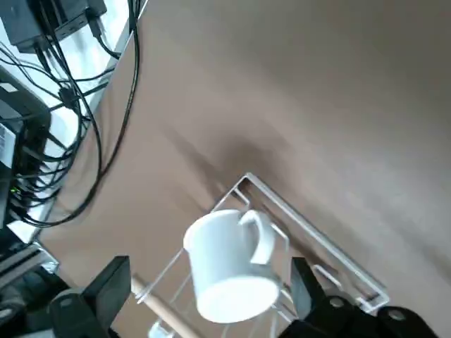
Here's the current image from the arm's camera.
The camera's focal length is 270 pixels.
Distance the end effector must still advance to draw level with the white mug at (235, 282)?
0.031 m ahead.

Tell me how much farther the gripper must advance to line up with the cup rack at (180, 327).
Roughly 0.049 m.

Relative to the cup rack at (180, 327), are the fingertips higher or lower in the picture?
The fingertips are higher in the picture.

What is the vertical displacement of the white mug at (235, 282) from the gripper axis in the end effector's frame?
Estimate: 0.030 m down.

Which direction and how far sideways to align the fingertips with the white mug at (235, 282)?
I'd say 0.014 m to the right.

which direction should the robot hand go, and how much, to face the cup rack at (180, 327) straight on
Slide 0.029 m to the left and 0.079 m down.

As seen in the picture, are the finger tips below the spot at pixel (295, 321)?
No.

